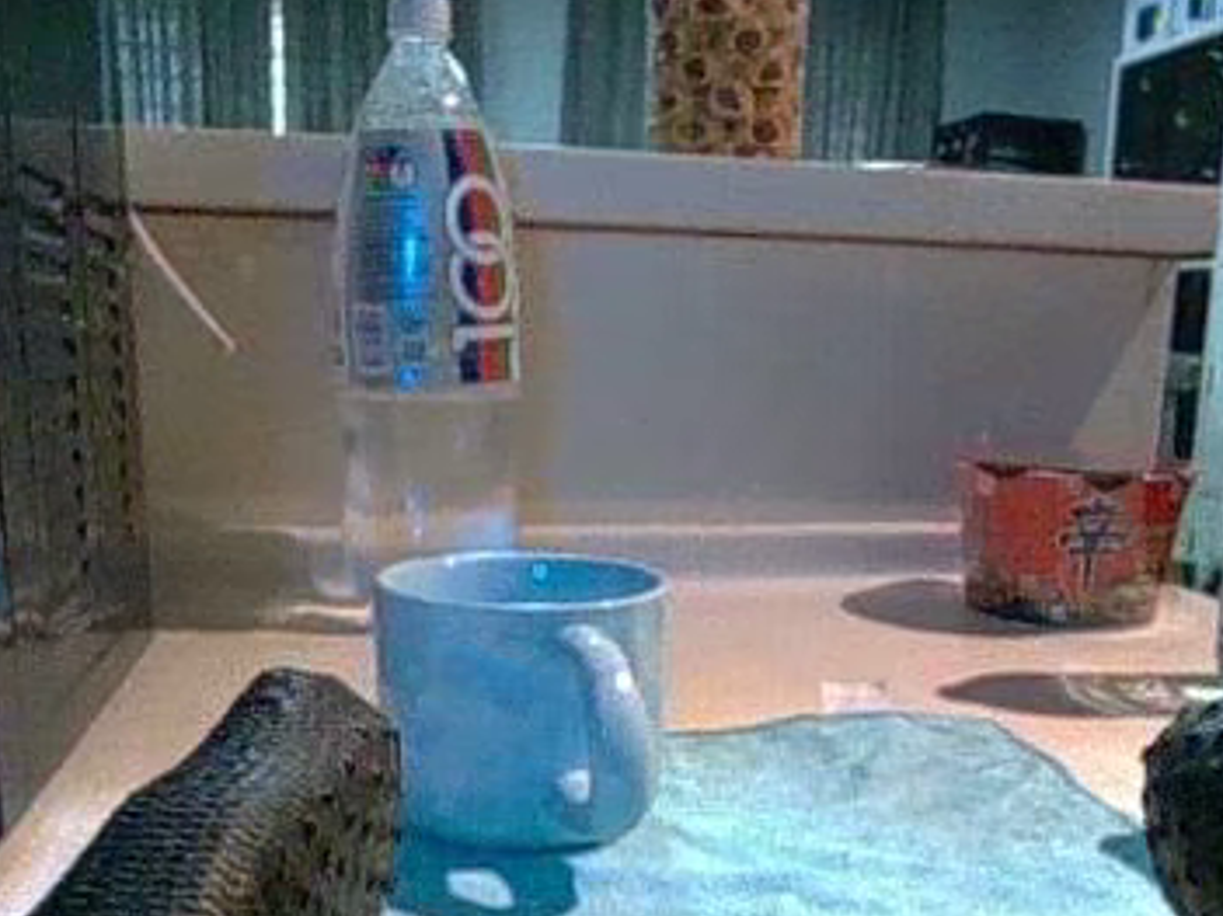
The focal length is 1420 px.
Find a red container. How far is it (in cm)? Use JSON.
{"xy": [1067, 534], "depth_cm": 61.9}
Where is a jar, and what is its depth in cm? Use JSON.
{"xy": [729, 33], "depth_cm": 78.7}
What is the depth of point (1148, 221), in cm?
81.0
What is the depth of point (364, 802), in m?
0.09
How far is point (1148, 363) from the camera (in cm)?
83.1
